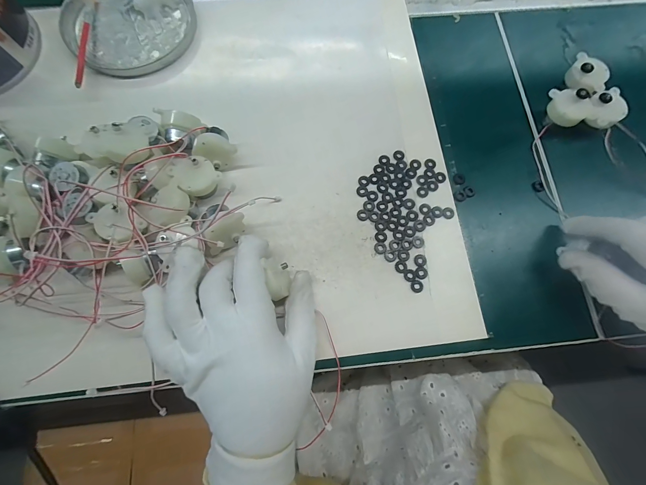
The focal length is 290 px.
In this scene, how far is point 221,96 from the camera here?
0.948 feet

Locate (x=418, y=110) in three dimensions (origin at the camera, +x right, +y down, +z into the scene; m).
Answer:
(0.095, -0.132, 0.293)

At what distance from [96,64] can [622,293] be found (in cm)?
50.0

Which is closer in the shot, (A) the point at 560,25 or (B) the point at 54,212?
(B) the point at 54,212

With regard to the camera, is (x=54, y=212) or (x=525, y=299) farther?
(x=525, y=299)

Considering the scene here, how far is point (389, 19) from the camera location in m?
0.318

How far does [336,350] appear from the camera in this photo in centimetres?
23.3

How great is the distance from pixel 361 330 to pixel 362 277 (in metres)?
0.043

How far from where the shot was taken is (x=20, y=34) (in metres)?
0.280

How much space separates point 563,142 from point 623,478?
745mm

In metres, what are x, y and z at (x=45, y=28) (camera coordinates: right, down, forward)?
(-0.293, -0.226, 0.310)

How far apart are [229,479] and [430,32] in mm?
441

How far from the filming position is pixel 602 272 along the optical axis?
0.219 metres

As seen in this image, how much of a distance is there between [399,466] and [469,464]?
0.228 ft

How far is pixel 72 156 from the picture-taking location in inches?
10.01

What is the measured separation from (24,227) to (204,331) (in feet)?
0.533

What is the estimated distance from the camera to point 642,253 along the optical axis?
205 mm

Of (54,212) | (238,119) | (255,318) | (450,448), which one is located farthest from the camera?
(238,119)

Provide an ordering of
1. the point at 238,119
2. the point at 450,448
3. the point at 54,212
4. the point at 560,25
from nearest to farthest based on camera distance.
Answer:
the point at 54,212, the point at 450,448, the point at 238,119, the point at 560,25

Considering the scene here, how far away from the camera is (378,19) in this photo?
318 mm

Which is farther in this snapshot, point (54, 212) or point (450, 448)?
point (450, 448)

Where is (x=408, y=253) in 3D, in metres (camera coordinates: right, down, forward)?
(0.074, 0.010, 0.253)

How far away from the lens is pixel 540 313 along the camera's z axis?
0.817ft
